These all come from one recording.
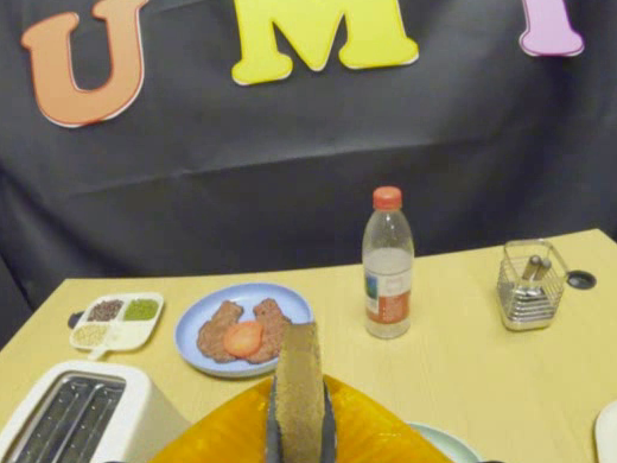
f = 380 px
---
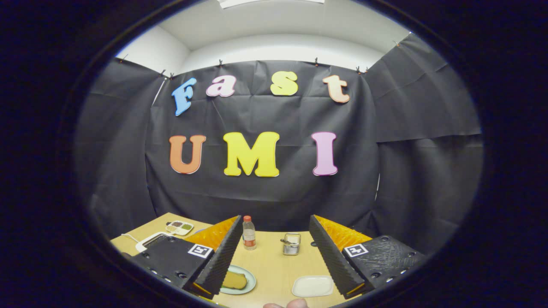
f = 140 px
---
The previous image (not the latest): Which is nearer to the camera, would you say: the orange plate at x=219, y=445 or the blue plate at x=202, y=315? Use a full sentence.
Between the orange plate at x=219, y=445 and the blue plate at x=202, y=315, the one more in the foreground is the orange plate.
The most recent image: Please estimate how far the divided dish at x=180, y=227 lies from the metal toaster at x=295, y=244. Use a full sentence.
The estimated distance from the metal toaster at x=295, y=244 to the divided dish at x=180, y=227 is 67.5cm.
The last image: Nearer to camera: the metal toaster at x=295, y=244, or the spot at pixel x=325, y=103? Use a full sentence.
Weighing the metal toaster at x=295, y=244 against the spot at pixel x=325, y=103 for camera distance, the nearer is the metal toaster at x=295, y=244.
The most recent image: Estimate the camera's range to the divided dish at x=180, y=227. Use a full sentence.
The depth at the divided dish at x=180, y=227 is 55.6cm.
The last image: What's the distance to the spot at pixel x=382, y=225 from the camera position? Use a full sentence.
The depth of the spot at pixel x=382, y=225 is 60.9cm.
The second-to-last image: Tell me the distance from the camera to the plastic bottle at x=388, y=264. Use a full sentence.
The depth at the plastic bottle at x=388, y=264 is 45.4cm.
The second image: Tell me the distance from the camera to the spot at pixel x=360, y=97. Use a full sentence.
The image puts the spot at pixel x=360, y=97 at a depth of 79.7cm.
